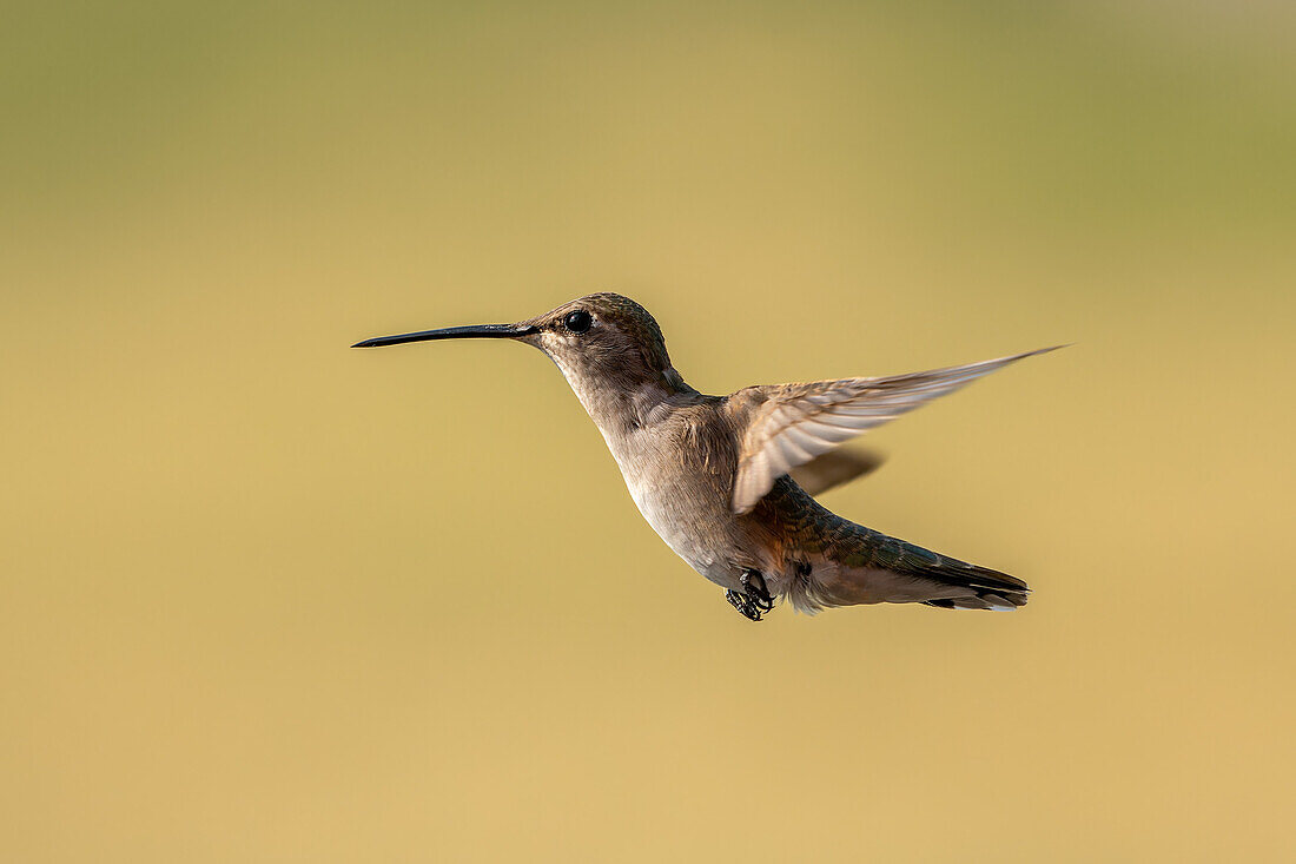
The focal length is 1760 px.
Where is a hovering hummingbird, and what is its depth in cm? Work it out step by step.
Location: (747, 465)
Opposite edges: (368, 340), (1022, 605)
Span in pixels = √((1022 - 368)² + (605 - 340)²) = 706 px
Actual span ≈ 9.0 cm
Distance = focal length · actual span / span in pixels = 1760 · 9.0 / 706 = 22.4 cm
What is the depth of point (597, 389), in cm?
22.5
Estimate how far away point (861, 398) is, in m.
0.198
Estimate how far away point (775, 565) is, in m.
0.232
